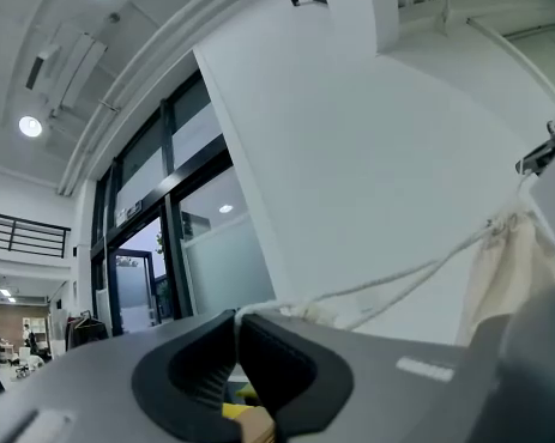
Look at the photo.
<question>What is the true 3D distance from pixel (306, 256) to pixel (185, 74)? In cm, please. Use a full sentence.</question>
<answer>From pixel (306, 256) to pixel (185, 74) it is 324.7 centimetres.</answer>
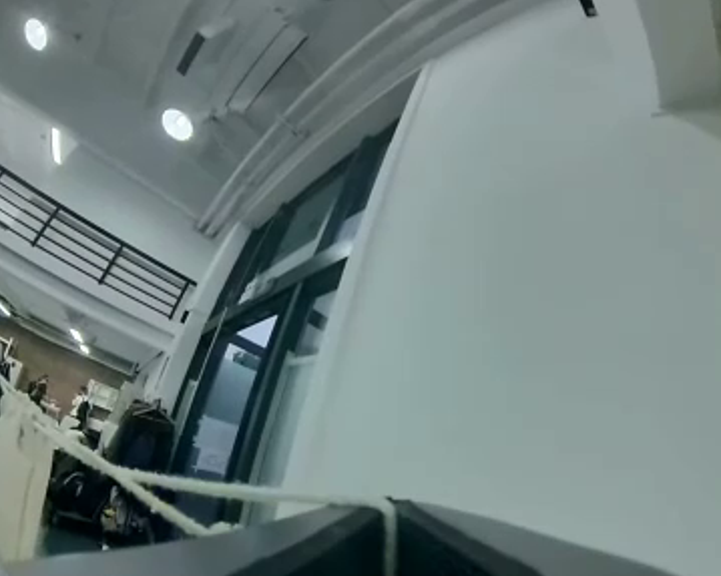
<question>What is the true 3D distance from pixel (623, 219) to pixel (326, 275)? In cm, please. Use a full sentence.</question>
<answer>From pixel (623, 219) to pixel (326, 275) it is 176.6 centimetres.</answer>
